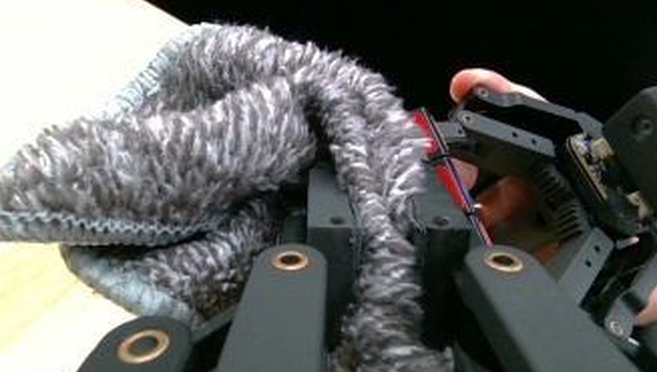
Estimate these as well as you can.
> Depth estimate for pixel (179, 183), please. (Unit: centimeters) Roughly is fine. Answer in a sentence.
Pixel (179, 183) appears at a camera distance of 9 centimeters.
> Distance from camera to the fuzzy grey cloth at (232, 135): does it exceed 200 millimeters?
no
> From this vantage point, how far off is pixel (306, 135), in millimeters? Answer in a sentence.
From the viewpoint of this photo, pixel (306, 135) is 99 millimeters away.
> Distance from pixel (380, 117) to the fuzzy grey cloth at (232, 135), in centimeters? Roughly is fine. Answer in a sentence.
Measured point to point, the fuzzy grey cloth at (232, 135) and pixel (380, 117) are 3 centimeters apart.
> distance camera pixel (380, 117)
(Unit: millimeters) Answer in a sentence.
The distance between the lens and pixel (380, 117) is 98 millimeters.
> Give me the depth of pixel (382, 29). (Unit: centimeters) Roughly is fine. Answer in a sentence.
From the viewpoint of this photo, pixel (382, 29) is 101 centimeters away.
